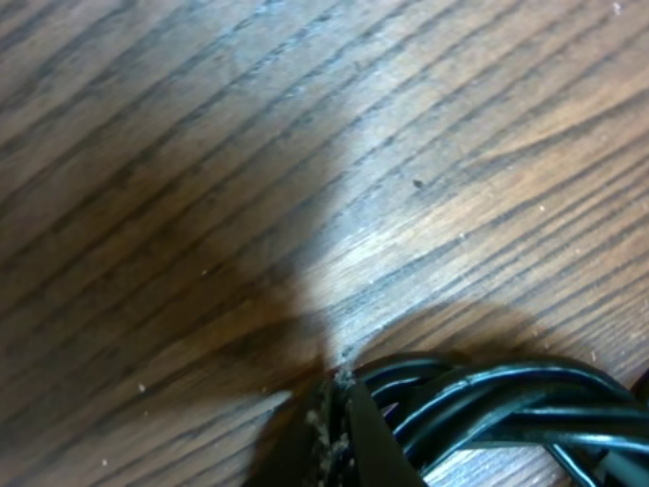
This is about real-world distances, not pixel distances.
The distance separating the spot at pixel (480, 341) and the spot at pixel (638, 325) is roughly 5.0 centimeters.
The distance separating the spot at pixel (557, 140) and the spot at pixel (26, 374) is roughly 12.7 centimeters.
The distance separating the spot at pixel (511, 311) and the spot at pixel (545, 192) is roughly 3.1 centimeters.
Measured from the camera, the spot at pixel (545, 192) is 10.4 centimeters away.
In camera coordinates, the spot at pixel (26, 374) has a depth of 9.1 centimeters.
